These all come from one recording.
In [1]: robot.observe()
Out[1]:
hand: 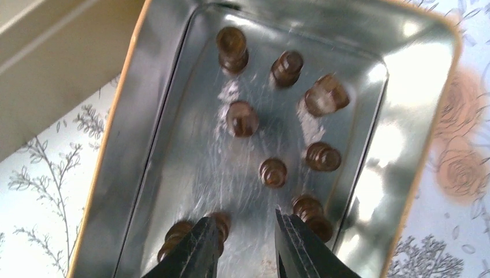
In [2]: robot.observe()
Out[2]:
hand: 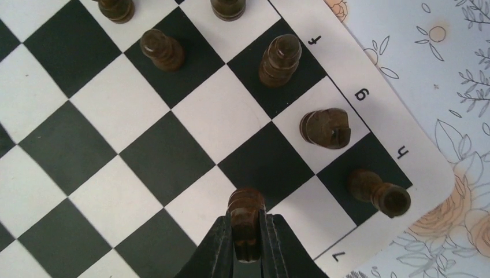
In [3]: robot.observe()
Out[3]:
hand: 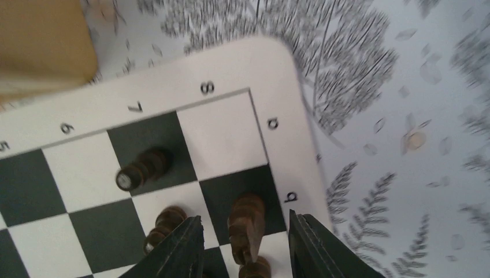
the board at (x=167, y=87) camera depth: 11.8 centimeters.
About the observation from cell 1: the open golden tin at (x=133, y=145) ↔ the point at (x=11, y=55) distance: 5.3 centimeters.
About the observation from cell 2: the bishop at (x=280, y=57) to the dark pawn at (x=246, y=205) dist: 5.7 centimeters.
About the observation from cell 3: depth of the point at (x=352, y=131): 11.9 centimeters.
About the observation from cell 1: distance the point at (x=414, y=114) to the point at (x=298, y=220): 6.9 centimeters.
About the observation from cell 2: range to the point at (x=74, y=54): 12.6 centimeters.
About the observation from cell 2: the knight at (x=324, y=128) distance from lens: 9.7 centimeters.
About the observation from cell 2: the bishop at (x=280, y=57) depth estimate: 8.8 centimeters.
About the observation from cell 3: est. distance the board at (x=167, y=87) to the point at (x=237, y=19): 4.5 centimeters.
